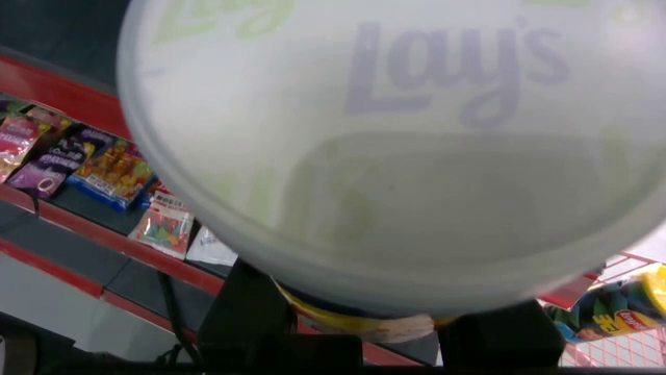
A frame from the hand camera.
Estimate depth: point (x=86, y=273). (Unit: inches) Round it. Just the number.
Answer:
41
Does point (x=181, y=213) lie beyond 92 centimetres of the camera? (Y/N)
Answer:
N
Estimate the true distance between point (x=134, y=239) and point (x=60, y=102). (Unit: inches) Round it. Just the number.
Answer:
16
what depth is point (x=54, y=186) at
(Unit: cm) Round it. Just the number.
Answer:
73
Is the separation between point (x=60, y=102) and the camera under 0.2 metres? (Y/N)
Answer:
N
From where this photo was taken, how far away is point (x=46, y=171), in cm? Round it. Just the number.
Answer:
75
